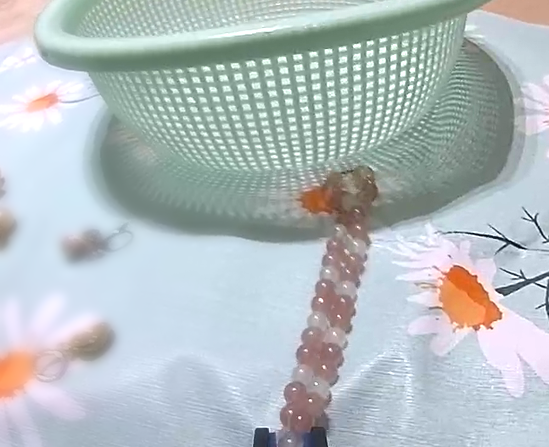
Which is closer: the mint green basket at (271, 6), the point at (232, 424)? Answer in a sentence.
The point at (232, 424) is closer.
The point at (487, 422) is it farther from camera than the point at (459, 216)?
nope
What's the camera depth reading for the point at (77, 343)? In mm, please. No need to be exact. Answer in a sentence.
It's roughly 158 mm from the lens.
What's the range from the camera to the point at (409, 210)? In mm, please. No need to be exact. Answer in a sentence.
Its depth is about 187 mm.
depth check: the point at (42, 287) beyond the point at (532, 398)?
yep
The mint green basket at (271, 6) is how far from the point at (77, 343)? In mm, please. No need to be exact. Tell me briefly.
Approximately 246 mm.
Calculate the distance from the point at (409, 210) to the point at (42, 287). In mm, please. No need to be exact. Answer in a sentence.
The distance is about 139 mm.
